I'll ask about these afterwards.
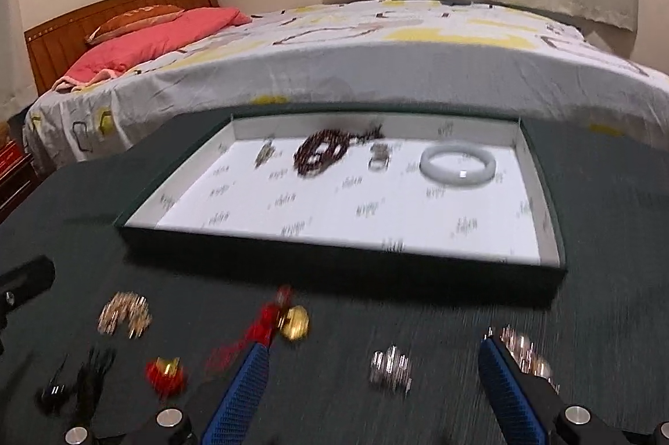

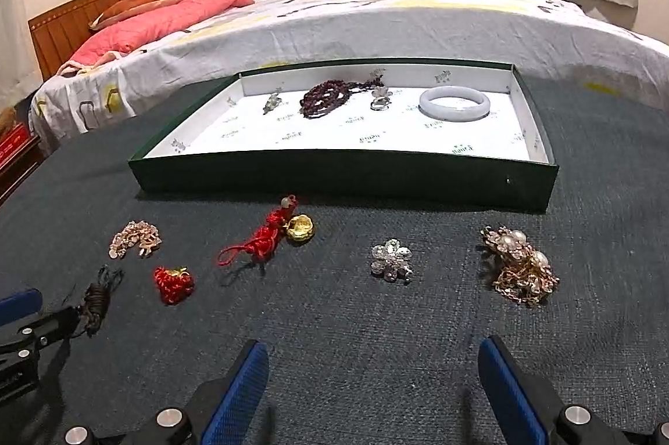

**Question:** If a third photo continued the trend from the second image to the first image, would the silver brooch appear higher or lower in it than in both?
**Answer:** lower

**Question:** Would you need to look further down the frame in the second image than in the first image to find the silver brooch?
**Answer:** no

